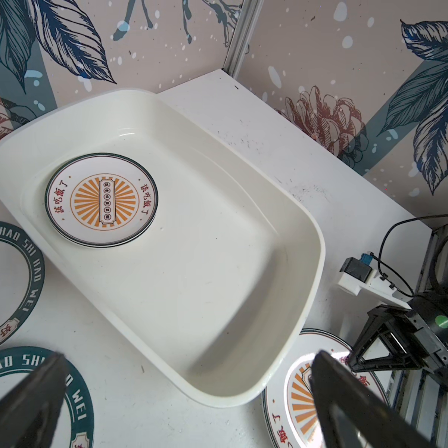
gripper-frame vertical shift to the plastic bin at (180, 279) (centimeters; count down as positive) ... 17.2
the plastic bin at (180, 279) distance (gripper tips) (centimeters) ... 31.0
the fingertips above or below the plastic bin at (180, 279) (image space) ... below
